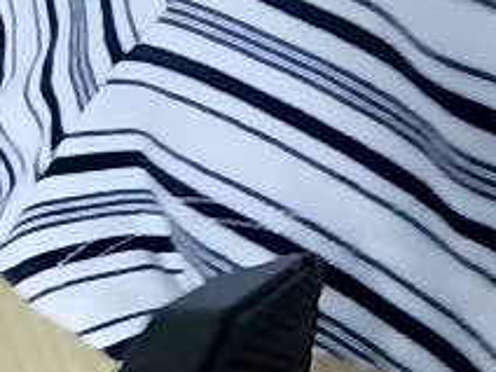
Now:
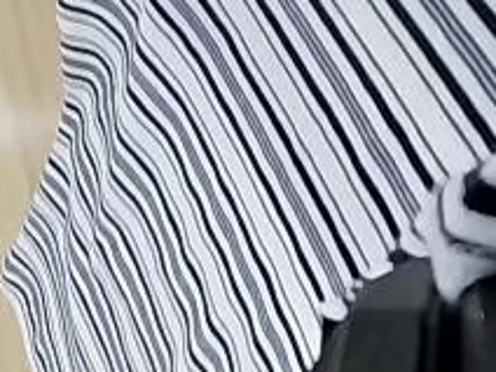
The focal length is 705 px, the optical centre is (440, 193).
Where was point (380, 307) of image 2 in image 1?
on the gripper
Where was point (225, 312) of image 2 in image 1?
out of view
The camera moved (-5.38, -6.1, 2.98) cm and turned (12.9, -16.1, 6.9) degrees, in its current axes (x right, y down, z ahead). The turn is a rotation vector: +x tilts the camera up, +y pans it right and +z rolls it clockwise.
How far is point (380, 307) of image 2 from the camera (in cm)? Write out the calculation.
Match in image 1: it moves with the camera, so can't triangulate
Depth by eye ≈ 7.6 cm
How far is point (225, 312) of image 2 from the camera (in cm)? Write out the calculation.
Match in image 1: out of view, so can't triangulate
Depth by eye ≈ 21.2 cm
